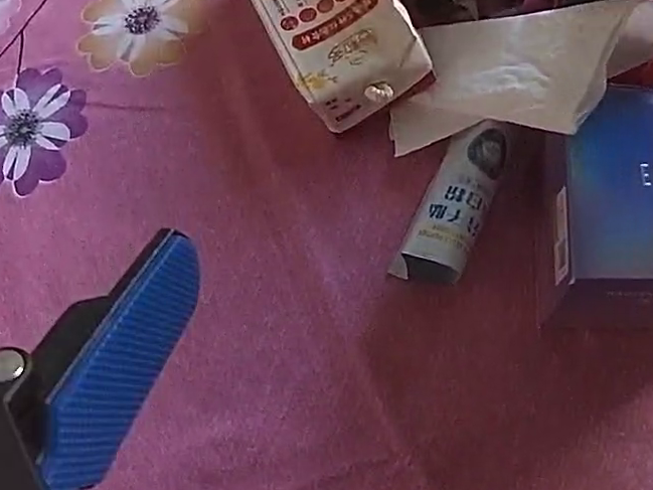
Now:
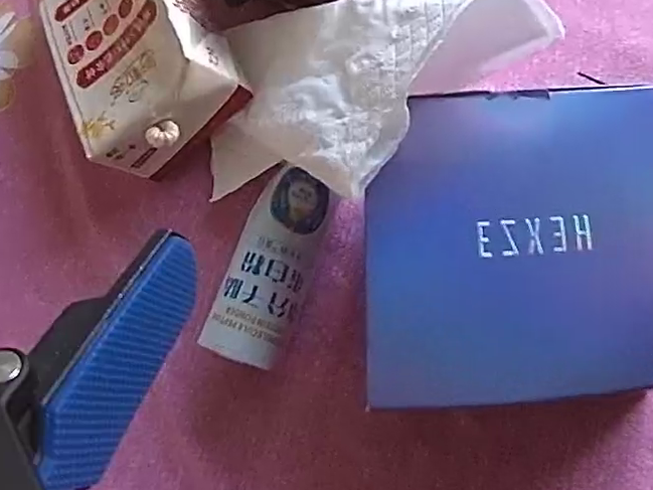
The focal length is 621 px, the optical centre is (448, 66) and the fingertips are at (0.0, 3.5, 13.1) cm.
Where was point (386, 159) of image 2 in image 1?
[588, 113]
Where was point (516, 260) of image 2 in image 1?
out of view
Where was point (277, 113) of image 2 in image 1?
[475, 88]
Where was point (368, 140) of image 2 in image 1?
[573, 102]
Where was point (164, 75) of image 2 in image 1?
[386, 49]
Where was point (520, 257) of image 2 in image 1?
out of view
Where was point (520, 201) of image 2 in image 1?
out of view
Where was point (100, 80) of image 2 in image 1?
[316, 46]
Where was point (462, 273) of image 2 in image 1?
[635, 194]
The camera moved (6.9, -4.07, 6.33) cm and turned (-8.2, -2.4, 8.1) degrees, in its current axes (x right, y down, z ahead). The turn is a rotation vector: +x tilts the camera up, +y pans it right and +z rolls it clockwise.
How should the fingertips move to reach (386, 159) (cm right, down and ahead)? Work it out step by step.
In image 1: (588, 113)
Lens distortion: small
With the camera's turn undone = (588, 113) rotated by (8.2, 2.4, -8.1) degrees = (615, 2)
Parallax in x = 615 − 386 = 229 px
Pixels from centre = 615 − 448 = 167 px
Depth = (focal length × move right − pixels from centre × move ahead) / parallax = (621 × 6.9 − 167 × 6.33) / 229 = (4284.9 − 1057.11) / 229 = 3227.79 / 229 = 14.1 cm
Right of the camera = (x − centre x) × depth / focal length = (386 − 448) × 14.1 / 621 = -1.4 cm
Down from the camera = (y − centre y) × depth / focal length = (159 − 66) × 14.1 / 621 = 2.1 cm
Offset = (right, down, depth) − fingertips = (-1.4, 2.1, 14.1) − (0.0, 3.5, 13.1) = (-1.4, -1.4, 1.0) cm
Between the fingers? maybe
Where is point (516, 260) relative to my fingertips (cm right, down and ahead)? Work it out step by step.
In image 1: out of view, so can't triangulate
Depth by eye ≈ 13.3 cm
Right of the camera ≈ 1.5 cm
Down from the camera ≈ 4.3 cm
Offset = (right, down, depth) − fingertips = (1.5, 4.3, 13.3) − (0.0, 3.5, 13.1) = (1.5, 0.8, 0.2) cm
Between the fingers? yes
